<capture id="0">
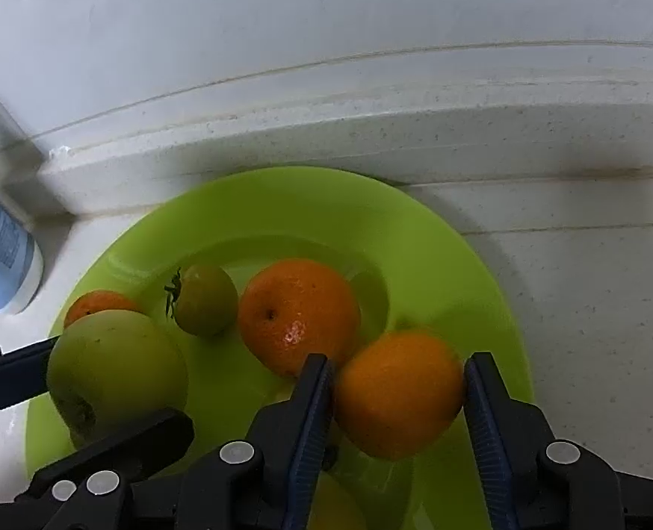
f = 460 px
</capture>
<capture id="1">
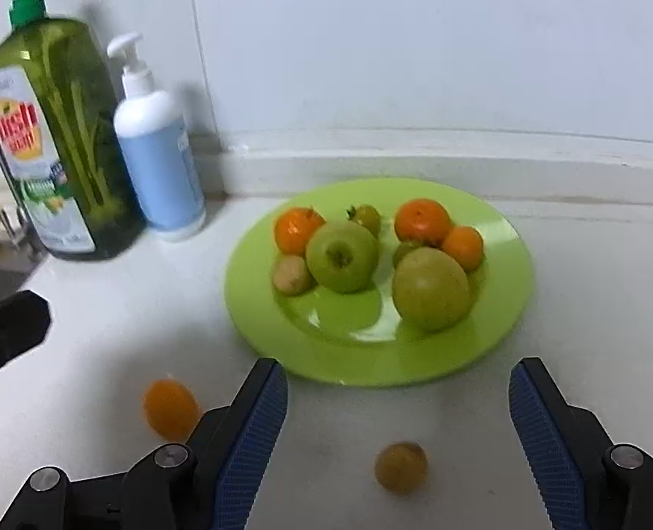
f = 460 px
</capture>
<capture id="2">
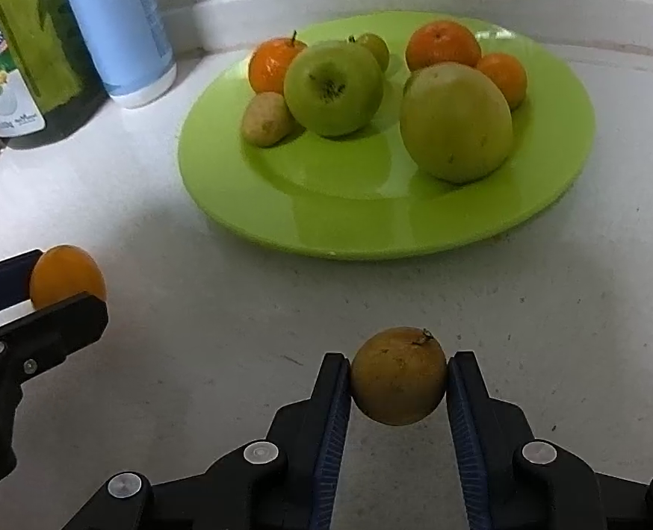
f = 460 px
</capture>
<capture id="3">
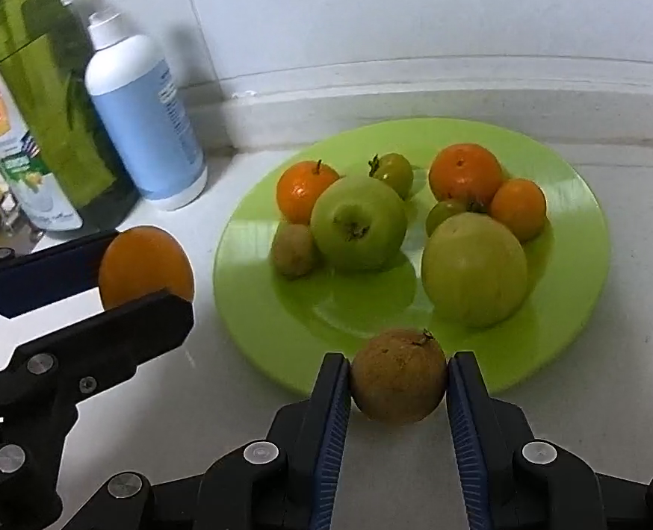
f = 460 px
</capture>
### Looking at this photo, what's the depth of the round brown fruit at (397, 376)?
11.0 cm.

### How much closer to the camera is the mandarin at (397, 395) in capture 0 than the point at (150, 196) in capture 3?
23.8 cm.

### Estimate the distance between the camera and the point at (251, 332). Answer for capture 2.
17.8 cm.

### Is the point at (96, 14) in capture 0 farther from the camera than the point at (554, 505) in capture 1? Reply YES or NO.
YES.

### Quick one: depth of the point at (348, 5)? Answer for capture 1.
33.4 cm.

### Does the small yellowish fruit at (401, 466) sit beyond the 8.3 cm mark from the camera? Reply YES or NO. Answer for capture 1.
YES.

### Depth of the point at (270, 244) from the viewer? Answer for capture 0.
20.4 cm.

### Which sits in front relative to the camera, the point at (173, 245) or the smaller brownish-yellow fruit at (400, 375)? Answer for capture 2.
The smaller brownish-yellow fruit at (400, 375).

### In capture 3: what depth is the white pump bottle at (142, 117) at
29.1 cm.

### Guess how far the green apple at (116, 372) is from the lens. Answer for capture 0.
13.0 cm.

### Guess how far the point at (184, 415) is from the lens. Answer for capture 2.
16.1 cm.

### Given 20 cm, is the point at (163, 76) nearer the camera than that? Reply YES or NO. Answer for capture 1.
NO.

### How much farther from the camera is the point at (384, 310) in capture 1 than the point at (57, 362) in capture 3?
21.9 cm.

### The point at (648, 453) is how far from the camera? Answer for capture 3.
14.8 cm.

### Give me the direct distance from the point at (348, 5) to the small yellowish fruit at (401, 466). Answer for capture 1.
33.5 cm.

